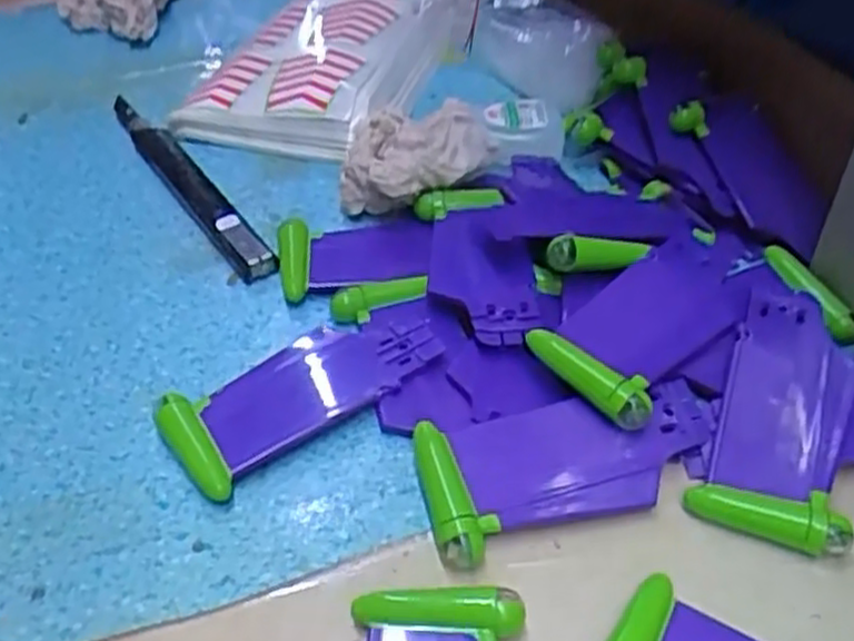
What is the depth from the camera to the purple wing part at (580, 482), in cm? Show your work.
Edge pixels: (417, 476), (713, 428)
True span across the view ≈ 8.9 cm
Span in pixels = √((713 − 417)² + (476 − 428)²) = 300 px
Focal length ≈ 860 px
Depth = focal length × true span / span in pixels = 860 × 8.9 / 300 = 25.5 cm
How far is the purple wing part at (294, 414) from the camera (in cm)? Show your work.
Edge pixels: (190, 479), (424, 321)
True span across the view ≈ 9.3 cm
Span in pixels = √((424 − 190)² + (479 − 321)²) = 282 px
Depth = focal length × true span / span in pixels = 860 × 9.3 / 282 = 28.4 cm
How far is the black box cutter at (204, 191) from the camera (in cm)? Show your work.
Edge pixels: (115, 99), (267, 276)
True span across the view ≈ 10.0 cm
Span in pixels = √((267 − 115)² + (276 − 99)²) = 233 px
Depth = focal length × true span / span in pixels = 860 × 10.0 / 233 = 36.9 cm
